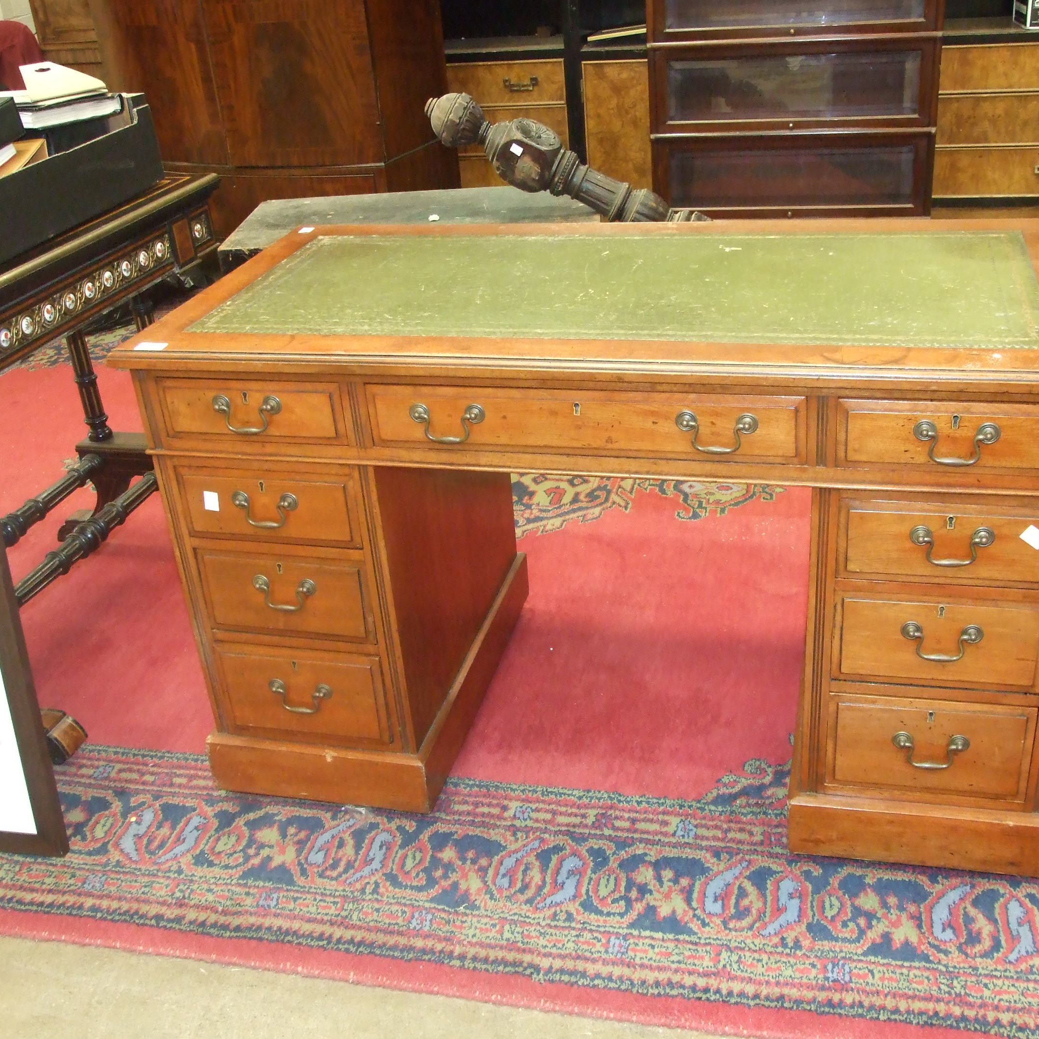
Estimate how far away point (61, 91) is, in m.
2.549
